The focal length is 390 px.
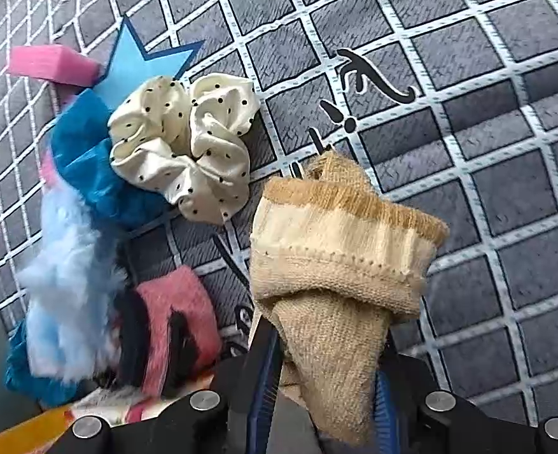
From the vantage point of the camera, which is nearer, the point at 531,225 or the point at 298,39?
the point at 531,225

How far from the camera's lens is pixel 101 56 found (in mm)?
258

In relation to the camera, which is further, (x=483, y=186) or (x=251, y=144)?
(x=251, y=144)

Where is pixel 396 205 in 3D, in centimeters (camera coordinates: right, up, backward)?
(2.8, 0.5, -9.2)

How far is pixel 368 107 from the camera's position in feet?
0.600

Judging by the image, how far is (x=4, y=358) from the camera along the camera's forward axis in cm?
32.9

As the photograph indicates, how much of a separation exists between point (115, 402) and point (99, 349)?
0.195ft

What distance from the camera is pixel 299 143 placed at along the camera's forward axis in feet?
0.655

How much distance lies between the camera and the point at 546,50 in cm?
14.4

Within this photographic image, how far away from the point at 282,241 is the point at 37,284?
0.123 metres

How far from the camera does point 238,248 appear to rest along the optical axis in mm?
218

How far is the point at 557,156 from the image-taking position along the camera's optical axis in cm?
14.8

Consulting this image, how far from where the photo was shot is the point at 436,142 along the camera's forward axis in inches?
6.78

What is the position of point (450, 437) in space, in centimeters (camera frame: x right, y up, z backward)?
(3.1, -3.9, -6.0)

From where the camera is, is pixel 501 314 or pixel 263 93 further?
pixel 263 93

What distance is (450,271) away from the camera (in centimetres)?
17.5

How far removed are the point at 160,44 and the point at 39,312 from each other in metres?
0.180

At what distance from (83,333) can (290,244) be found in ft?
0.409

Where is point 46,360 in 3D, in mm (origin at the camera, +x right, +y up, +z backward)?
(-116, -64, -161)

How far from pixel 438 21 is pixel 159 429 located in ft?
0.664

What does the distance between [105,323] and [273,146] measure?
124mm
